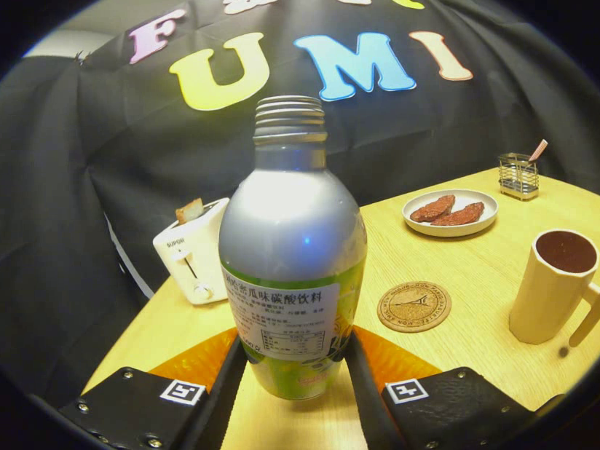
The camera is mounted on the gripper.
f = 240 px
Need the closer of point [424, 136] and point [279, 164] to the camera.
point [279, 164]

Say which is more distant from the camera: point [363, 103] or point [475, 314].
point [363, 103]

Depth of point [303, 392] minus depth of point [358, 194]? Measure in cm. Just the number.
-56.6

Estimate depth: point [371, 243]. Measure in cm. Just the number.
43.2

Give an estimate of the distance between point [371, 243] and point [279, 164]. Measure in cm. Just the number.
38.1

